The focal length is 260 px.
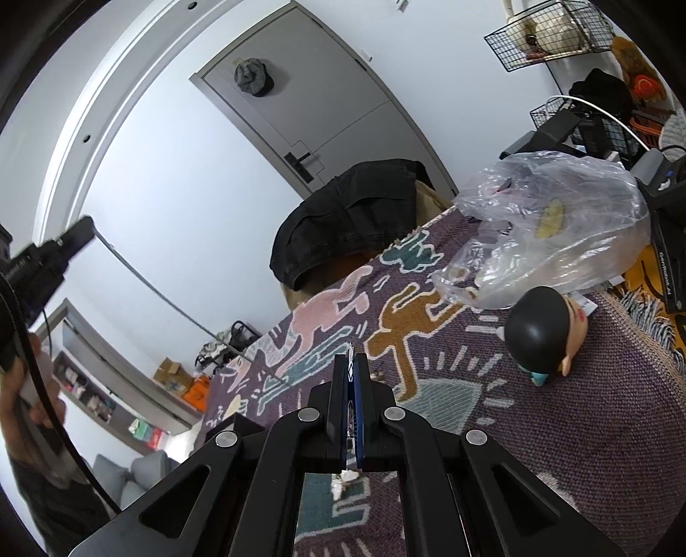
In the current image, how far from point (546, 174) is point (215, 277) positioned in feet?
6.637

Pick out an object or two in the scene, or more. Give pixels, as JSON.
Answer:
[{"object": "clear plastic bag", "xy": [553, 223]}, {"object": "taut chain", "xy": [176, 307]}, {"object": "purple patterned rug", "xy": [600, 429]}]

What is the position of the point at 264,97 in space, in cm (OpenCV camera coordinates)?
(-51.1, -121.8, 122.6)

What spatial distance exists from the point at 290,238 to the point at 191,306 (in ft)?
5.446

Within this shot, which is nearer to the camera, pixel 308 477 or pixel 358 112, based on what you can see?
pixel 308 477

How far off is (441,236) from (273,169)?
1.421m

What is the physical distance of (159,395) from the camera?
2193mm

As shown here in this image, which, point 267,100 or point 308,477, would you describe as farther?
point 267,100

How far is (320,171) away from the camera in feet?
4.990

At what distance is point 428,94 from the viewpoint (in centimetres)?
94.4

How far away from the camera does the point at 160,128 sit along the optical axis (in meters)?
1.204

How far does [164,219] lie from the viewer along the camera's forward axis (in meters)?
1.543

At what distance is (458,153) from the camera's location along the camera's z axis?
1185 millimetres

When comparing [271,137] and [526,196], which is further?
[271,137]

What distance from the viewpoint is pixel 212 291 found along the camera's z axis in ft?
6.146

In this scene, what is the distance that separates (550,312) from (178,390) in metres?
3.003

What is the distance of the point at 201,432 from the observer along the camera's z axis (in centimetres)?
51.2

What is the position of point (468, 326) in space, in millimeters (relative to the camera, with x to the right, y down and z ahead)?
(139, 36, 279)
